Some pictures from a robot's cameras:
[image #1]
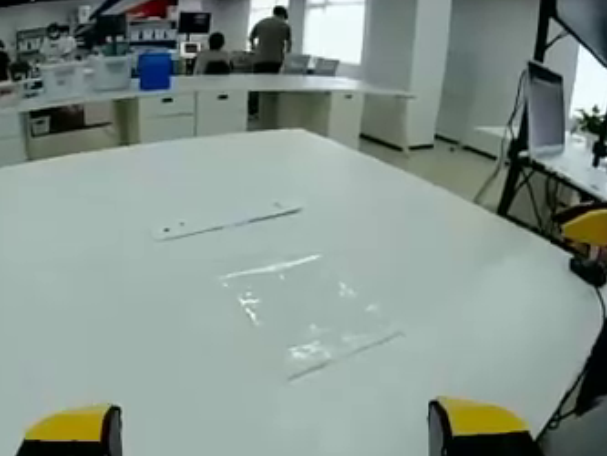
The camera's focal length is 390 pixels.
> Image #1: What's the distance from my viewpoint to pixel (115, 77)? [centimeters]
227.2
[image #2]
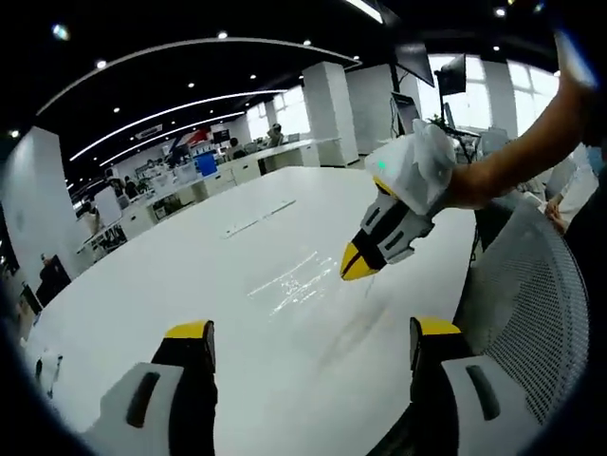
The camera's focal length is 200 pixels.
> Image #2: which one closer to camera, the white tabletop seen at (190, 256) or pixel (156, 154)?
white tabletop seen at (190, 256)
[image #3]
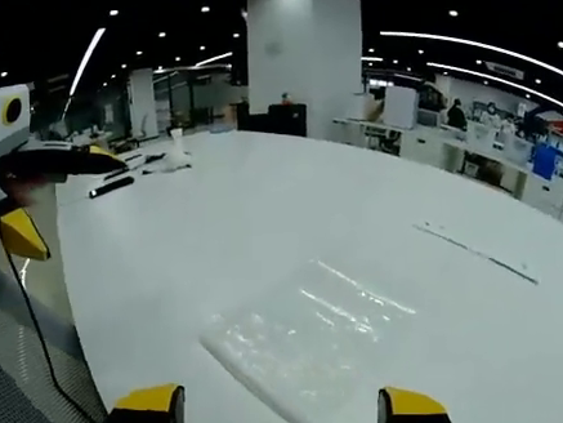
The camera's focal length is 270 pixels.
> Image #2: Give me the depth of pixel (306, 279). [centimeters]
35.2
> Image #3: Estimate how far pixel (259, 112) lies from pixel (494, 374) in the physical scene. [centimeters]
321.2
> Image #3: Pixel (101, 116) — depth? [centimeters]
507.0
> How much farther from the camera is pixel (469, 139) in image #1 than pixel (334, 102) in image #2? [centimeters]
116.1
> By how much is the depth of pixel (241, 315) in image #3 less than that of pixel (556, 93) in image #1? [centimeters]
64.0
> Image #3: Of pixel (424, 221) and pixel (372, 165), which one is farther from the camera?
pixel (372, 165)
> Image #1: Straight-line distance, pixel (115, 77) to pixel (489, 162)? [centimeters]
448.7
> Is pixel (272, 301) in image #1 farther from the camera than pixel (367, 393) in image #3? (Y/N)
Y
